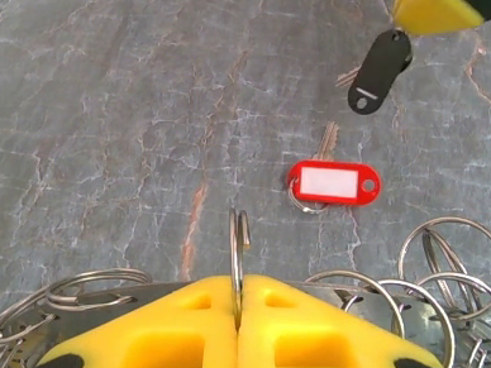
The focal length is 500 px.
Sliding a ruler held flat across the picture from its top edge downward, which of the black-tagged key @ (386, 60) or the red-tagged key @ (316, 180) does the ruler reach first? the black-tagged key
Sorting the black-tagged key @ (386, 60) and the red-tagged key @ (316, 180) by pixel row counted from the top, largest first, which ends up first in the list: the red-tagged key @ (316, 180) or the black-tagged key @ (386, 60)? the red-tagged key
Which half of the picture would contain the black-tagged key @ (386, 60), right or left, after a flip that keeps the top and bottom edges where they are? left
